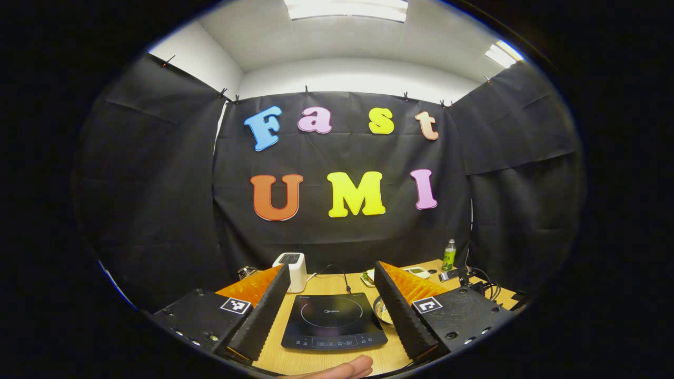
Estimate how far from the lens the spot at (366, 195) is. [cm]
Its depth is about 95.2 centimetres.

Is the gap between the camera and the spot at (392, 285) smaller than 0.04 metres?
No

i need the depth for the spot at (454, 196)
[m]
It's roughly 0.905 metres from the lens.

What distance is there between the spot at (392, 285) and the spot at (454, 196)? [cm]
I'd say 109.6 centimetres.

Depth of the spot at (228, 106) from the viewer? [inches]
About 35.4 inches.

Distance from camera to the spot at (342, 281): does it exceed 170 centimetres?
No

